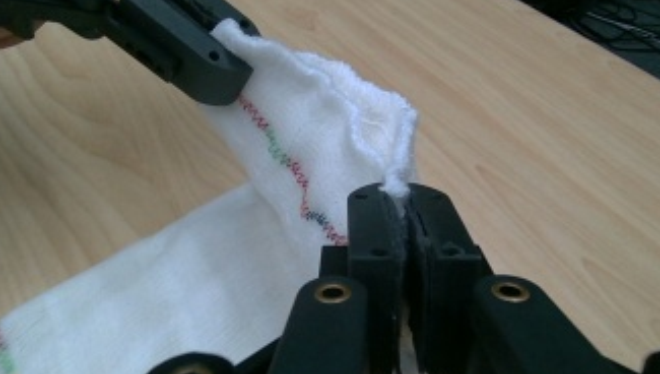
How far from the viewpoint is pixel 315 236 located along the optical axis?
116 mm

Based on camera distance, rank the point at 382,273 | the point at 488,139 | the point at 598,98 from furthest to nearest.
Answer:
the point at 598,98 > the point at 488,139 > the point at 382,273

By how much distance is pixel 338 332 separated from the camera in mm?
61

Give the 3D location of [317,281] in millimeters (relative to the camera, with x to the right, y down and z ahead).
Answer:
(-2, 15, 72)

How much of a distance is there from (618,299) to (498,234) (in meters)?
0.063

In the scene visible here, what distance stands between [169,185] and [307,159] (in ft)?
0.480

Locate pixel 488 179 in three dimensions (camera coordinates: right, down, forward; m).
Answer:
(0.091, -0.004, 0.249)

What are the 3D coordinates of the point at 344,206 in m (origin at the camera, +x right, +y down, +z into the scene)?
(0.004, 0.005, 0.110)

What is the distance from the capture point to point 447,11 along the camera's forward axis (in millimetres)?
365

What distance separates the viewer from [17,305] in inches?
7.81

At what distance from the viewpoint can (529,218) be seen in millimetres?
232

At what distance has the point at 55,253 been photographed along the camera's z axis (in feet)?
0.706

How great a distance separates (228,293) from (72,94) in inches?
7.06

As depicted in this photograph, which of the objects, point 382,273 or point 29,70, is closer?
point 382,273

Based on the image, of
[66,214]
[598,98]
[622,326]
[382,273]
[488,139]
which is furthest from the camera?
[598,98]

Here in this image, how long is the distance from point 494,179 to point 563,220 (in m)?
0.043

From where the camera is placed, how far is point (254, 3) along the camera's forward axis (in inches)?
14.34

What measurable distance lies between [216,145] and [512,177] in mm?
174

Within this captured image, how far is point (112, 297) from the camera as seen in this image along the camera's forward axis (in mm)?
198

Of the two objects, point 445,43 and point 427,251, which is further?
point 445,43

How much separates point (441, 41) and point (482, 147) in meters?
0.114

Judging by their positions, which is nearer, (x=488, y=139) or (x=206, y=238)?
(x=206, y=238)

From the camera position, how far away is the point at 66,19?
0.409 feet
